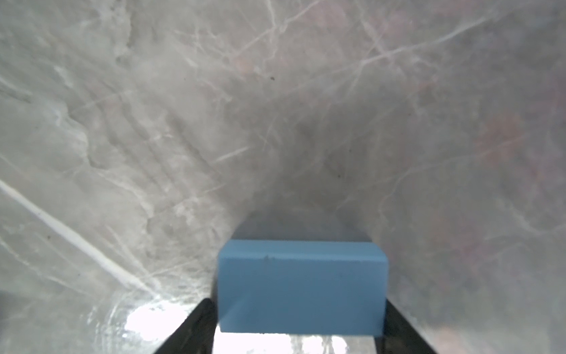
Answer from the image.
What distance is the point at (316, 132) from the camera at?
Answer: 9.1 cm
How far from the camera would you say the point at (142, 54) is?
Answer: 8.8 cm
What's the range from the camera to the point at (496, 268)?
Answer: 9.6 cm
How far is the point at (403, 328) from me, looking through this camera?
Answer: 7.5 cm
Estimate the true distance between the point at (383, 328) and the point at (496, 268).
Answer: 5.9 cm
